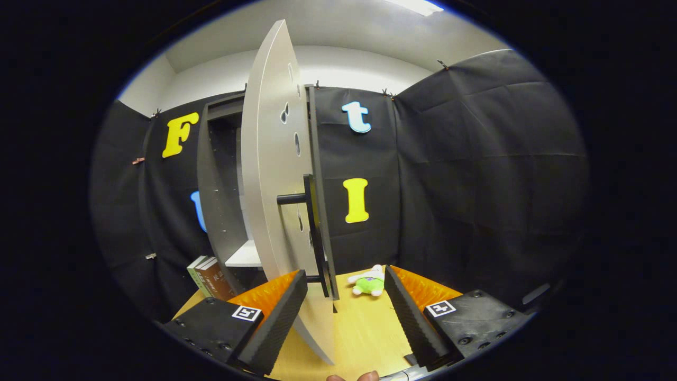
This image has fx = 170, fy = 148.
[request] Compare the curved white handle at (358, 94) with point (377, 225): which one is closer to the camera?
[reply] no curved white handle visible
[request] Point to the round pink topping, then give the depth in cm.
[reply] no round pink topping visible
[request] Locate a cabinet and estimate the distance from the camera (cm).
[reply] (217, 174), 49.9 centimetres
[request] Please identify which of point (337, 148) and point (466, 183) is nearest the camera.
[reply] point (466, 183)
